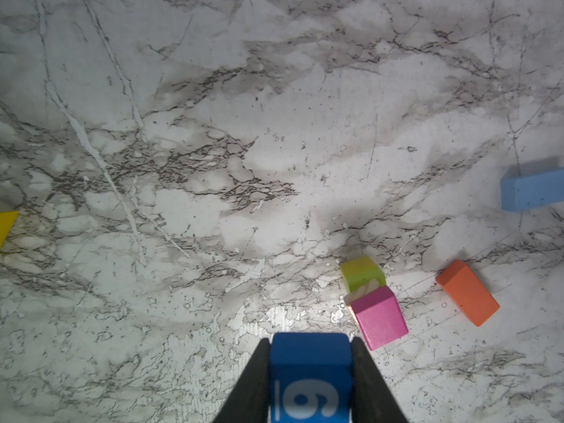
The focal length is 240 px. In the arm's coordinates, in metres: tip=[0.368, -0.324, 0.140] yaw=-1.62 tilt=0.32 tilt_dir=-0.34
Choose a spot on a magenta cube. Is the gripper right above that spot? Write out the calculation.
Magenta cube: at (376, 309)
Spot straight below the gripper: (305, 354)
Error right in the picture ≈ 0.053 m
Error up in the picture ≈ -0.017 m (measured in the arm's xy plane; from this camera angle, the point appears above the landing spot)
Picture right, in the arm's axes = (cos(yaw), sin(yaw)) = (cos(-1.62), sin(-1.62)) = (-0.049, -0.999)
Picture up, in the arm's axes = (-sin(yaw), cos(yaw)) = (0.999, -0.049)
Move = error right · picture right + error up · picture up = 0.053 · (-0.049, -0.999) + (-0.017) · (0.999, -0.049) = (-0.020, -0.052) m
Target = tip + move = (0.368, -0.324) + (-0.020, -0.052) = (0.348, -0.376) m
Length of the move = √((-0.020)² + (-0.052)²) = 0.056 m
Lined up (within 0.02 m)? 0.056 ≥ 0.02, so no
